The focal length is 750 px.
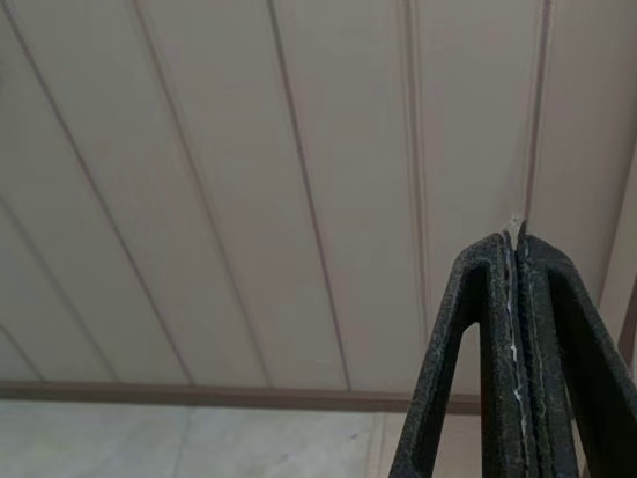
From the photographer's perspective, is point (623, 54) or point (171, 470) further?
point (171, 470)

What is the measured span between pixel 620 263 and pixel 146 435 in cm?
71.2

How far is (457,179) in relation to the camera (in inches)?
28.85

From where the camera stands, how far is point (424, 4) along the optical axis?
0.607 metres

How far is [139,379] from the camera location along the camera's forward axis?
108.0 cm

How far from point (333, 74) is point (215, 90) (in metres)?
0.111

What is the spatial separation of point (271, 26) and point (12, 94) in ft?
0.862

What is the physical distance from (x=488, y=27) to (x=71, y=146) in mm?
423

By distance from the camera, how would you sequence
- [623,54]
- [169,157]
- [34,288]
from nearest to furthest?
1. [623,54]
2. [169,157]
3. [34,288]

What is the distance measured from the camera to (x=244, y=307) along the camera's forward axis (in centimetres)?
93.0

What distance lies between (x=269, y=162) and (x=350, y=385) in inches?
15.65

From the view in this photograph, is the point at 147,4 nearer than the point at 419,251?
Yes

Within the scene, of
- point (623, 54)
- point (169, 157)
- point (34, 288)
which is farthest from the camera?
point (34, 288)

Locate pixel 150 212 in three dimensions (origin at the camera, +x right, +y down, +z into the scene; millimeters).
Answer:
(-173, -26, 833)

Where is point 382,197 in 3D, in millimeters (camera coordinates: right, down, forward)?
(68, -42, 765)

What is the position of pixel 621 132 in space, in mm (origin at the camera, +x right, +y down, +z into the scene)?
(278, -99, 653)

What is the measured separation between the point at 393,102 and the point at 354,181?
105mm

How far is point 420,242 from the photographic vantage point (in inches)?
31.58

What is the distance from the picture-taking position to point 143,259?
892 millimetres

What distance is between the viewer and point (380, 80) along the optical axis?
667 millimetres

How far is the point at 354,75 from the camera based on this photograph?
0.668 m

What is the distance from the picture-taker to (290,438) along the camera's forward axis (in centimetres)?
104.1

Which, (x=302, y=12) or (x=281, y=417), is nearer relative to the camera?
(x=302, y=12)
